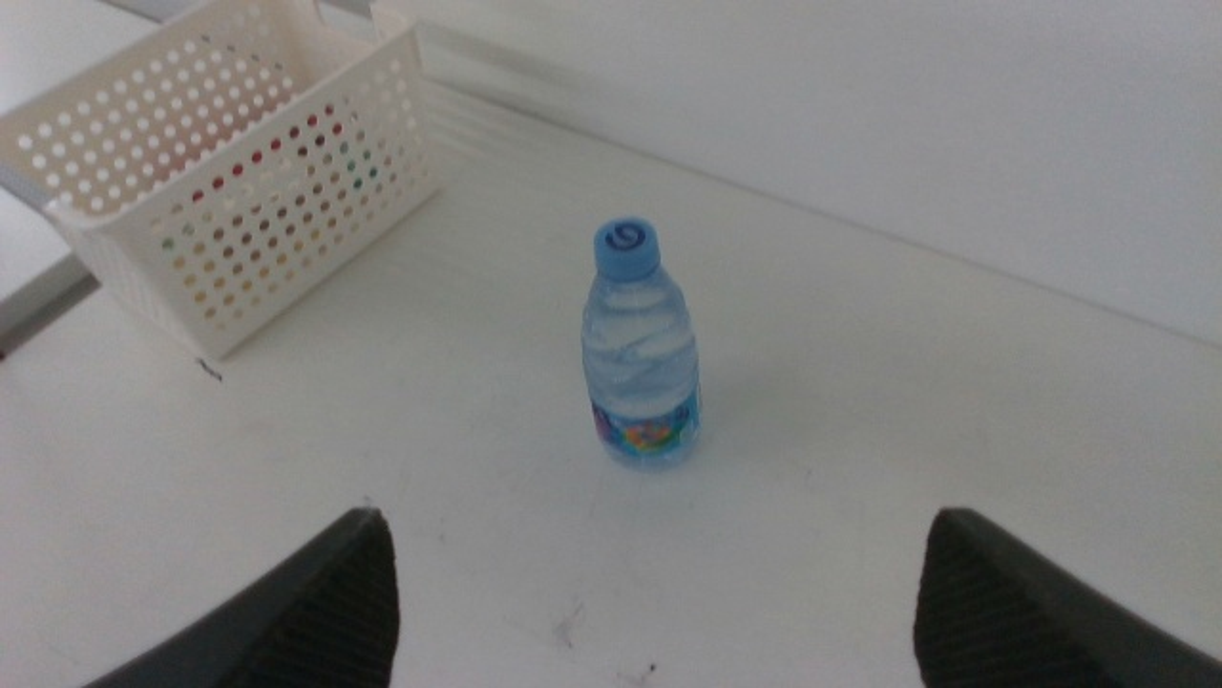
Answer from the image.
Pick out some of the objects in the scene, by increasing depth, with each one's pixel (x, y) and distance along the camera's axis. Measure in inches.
- blue plastic water bottle: [638, 339]; 17.2 in
- white plastic basket: [218, 167]; 20.6 in

